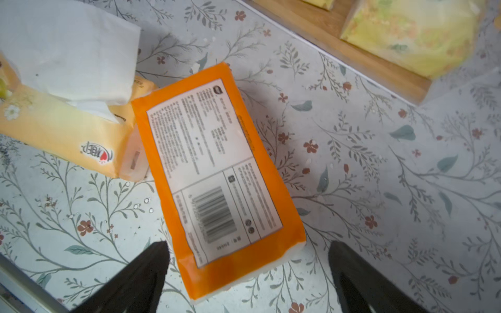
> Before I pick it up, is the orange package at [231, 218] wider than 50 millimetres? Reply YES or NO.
YES
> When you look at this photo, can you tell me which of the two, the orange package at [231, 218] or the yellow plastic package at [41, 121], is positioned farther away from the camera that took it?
I'd go with the yellow plastic package.
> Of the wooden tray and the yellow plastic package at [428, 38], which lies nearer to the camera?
The yellow plastic package is closest.
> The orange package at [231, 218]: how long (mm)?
around 156 millimetres
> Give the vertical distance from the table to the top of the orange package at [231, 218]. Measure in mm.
It reaches 76 millimetres.
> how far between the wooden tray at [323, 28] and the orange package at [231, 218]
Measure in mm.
Around 255 millimetres, point to point.
